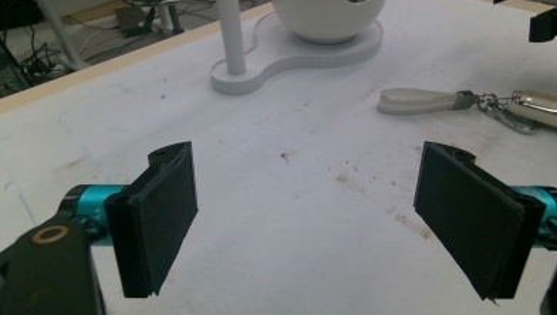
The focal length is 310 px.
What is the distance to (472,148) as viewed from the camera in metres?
0.263

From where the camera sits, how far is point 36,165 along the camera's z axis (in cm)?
25.9

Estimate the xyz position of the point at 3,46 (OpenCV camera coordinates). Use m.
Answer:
(-1.107, -0.449, 1.236)

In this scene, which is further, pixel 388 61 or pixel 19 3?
pixel 19 3

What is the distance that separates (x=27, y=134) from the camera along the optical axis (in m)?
0.290

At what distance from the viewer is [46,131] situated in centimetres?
29.2

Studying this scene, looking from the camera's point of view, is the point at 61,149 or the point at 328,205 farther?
the point at 61,149

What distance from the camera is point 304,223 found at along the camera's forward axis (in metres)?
0.213

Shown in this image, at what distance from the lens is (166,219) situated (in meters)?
0.082

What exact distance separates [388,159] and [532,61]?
10.74 inches

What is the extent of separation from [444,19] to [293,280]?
481 millimetres

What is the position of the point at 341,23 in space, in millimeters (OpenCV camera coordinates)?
(69, -146, 335)

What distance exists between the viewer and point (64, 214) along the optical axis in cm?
7.6

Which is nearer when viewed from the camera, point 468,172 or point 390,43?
point 468,172

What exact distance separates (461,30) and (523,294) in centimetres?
39.5

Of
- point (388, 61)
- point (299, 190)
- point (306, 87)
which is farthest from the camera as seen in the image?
point (388, 61)

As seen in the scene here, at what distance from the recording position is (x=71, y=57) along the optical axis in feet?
5.024

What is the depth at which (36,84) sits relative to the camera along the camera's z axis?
1.489m

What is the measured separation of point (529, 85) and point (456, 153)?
13.19 inches

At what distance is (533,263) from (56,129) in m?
0.396

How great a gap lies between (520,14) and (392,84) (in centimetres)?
32.0

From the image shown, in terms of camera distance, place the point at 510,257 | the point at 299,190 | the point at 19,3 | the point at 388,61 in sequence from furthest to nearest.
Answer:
the point at 19,3, the point at 388,61, the point at 299,190, the point at 510,257

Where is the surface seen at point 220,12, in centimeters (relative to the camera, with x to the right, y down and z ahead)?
(-5.5, -13.8, 29.2)
